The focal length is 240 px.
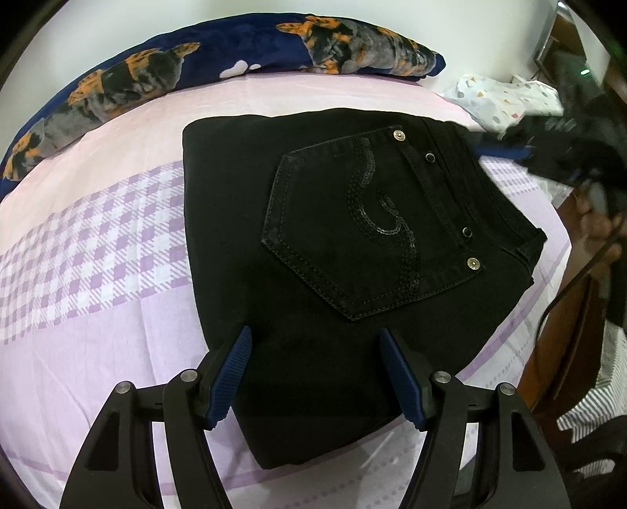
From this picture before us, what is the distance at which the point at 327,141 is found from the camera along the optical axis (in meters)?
0.152

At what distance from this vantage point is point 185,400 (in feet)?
0.189

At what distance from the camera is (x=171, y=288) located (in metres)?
0.137

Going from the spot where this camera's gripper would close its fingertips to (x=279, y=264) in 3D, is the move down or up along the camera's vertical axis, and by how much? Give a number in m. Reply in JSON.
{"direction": "up", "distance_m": 0.035}

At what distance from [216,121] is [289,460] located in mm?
222

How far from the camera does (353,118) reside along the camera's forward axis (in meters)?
0.156

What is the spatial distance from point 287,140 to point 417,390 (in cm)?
15.9

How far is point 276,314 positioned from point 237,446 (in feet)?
0.266

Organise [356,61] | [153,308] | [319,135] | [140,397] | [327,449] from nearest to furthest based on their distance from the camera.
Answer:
[140,397] → [327,449] → [153,308] → [319,135] → [356,61]

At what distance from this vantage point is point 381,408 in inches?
4.03

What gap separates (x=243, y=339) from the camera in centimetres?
10.1

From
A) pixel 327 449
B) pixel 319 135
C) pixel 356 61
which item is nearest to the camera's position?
pixel 327 449

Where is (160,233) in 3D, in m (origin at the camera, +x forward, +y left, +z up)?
(0.155, 0.117, 0.024)

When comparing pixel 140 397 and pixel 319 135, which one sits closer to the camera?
pixel 140 397

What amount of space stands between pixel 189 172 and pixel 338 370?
157mm

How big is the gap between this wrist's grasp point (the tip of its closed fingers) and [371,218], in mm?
75

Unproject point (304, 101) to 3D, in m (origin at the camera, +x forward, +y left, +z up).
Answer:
(0.284, 0.014, 0.231)

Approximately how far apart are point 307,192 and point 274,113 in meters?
0.188

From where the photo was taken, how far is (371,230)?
0.144 meters

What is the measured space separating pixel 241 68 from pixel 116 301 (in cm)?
39.2

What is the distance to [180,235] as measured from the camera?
156mm

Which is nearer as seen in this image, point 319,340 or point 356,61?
point 319,340

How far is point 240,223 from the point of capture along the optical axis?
0.436ft

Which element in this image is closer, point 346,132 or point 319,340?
point 319,340

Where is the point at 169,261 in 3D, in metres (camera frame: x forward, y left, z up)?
(0.146, 0.100, 0.002)

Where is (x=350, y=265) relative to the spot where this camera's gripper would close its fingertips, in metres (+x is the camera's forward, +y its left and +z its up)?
(0.004, -0.021, 0.034)

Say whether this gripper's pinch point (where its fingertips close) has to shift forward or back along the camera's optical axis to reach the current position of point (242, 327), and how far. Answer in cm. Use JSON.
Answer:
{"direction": "back", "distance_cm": 2.5}
